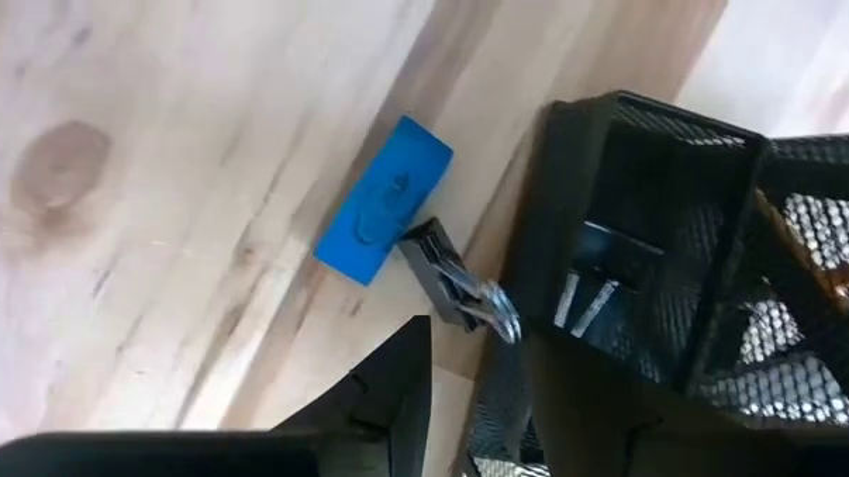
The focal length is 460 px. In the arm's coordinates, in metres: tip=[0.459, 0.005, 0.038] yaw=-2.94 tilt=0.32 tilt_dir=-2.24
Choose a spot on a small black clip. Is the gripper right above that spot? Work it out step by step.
Small black clip: pixel (456, 282)
Spot straight below the gripper: (445, 299)
Offset right in the image: about 0.003 m
Offset up in the image: about 0.006 m
Image right, in the arm's axes = (cos(yaw), sin(yaw)) = (cos(-2.94), sin(-2.94)) = (-0.980, -0.200)
Image up, in the arm's axes = (-sin(yaw), cos(yaw)) = (0.200, -0.980)
Move = offset right * image right + offset up * image up = 0.003 * (-0.980, -0.200) + 0.006 * (0.200, -0.980) = (-0.002, -0.006) m
Target = tip + move = (0.459, 0.005) + (-0.002, -0.006) = (0.457, -0.001) m
Length of the move = sqrt((-0.002)^2 + (-0.006)^2) = 0.006 m
Lined up (within 0.02 m)? 0.006 < 0.02, so yes
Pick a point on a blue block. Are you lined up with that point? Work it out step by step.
Blue block: pixel (385, 200)
Spot straight below the gripper: (445, 299)
Offset right in the image: about -0.017 m
Offset up in the image: about 0.030 m
Image right, in the arm's axes = (cos(yaw), sin(yaw)) = (cos(-2.94), sin(-2.94)) = (-0.980, -0.200)
Image up, in the arm's axes = (-sin(yaw), cos(yaw)) = (0.200, -0.980)
Move = offset right * image right + offset up * image up = -0.017 * (-0.980, -0.200) + 0.030 * (0.200, -0.980) = (0.023, -0.026) m
Target = tip + move = (0.459, 0.005) + (0.023, -0.026) = (0.482, -0.021) m
Length of the move = sqrt(0.023^2 + (-0.026)^2) = 0.035 m
Lined up (within 0.02 m)? 0.035 >= 0.02, so no
